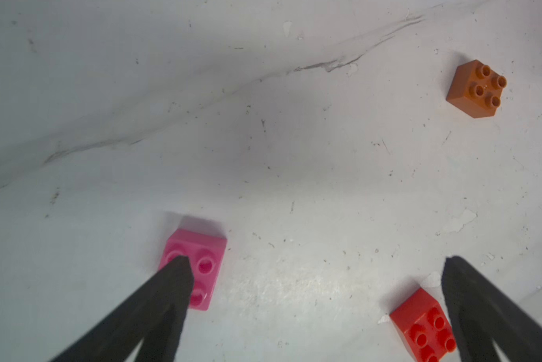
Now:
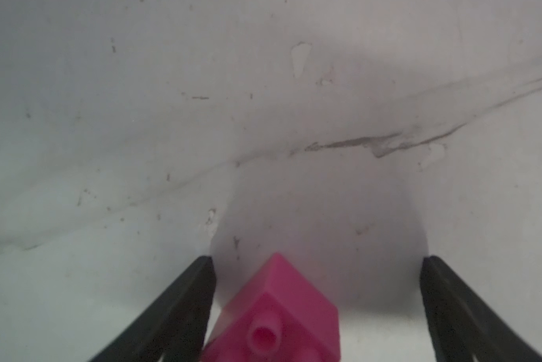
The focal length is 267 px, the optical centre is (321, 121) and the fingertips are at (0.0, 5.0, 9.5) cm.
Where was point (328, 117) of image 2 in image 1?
[304, 54]
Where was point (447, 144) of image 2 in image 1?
[357, 63]
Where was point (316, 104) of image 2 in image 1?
[298, 48]
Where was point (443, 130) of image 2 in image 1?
[355, 57]
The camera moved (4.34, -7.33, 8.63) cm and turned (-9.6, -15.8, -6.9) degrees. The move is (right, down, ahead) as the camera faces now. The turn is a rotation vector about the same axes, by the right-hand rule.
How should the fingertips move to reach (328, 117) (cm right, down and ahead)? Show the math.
In image 1: (304, 54)
Lens distortion: small, but non-square pixels can throw off triangulation
Estimated depth: about 9.1 cm
Right of the camera = (x - centre x) * depth / focal length = (328 - 321) * 9.1 / 267 = 0.2 cm
Down from the camera = (y - centre y) * depth / focal length = (117 - 121) * 9.1 / 267 = -0.1 cm
From the fingertips = (right, down, depth) - fingertips = (0.2, -0.1, 9.1) - (0.0, 5.0, 9.5) = (0.2, -5.1, -0.4) cm
Between the fingers? no
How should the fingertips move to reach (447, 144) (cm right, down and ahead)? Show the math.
In image 1: (357, 63)
Lens distortion: small
Corrected for the turn = (357, 63) rotated by (9.6, 15.8, 6.9) degrees = (452, 17)
Shift in y = 17 - 144 = -127 px
Pixels from centre = 17 - 121 = -104 px
Depth = (focal length * move down - pixels from centre * move ahead) / shift = (267 * (-7.33) - (-104) * 8.63) / (-127) = (-1957.11 - (-897.52)) / (-127) = -1059.59 / (-127) = 8.3 cm
Right of the camera = (x - centre x) * depth / focal length = (447 - 321) * 8.3 / 267 = 3.9 cm
Down from the camera = (y - centre y) * depth / focal length = (144 - 121) * 8.3 / 267 = 0.7 cm
From the fingertips = (right, down, depth) - fingertips = (3.9, 0.7, 8.3) - (0.0, 5.0, 9.5) = (3.9, -4.3, -1.2) cm
Between the fingers? no
